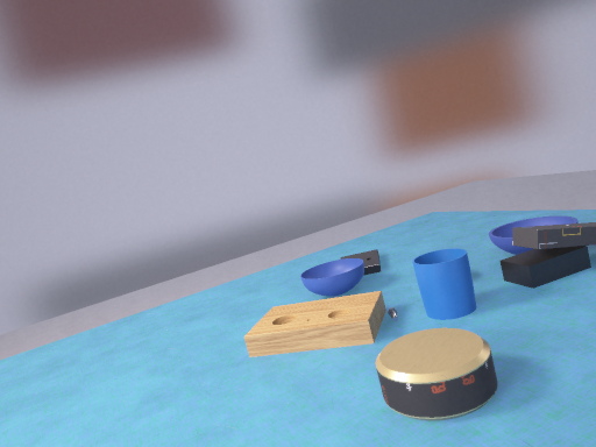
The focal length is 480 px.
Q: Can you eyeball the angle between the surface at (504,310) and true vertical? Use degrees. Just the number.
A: 90
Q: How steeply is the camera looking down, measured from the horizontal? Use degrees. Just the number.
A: 7
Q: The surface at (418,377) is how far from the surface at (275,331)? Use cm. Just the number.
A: 22.2
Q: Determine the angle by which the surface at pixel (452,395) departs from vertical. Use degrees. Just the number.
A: 0
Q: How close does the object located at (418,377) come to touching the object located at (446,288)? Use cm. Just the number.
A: 9.8
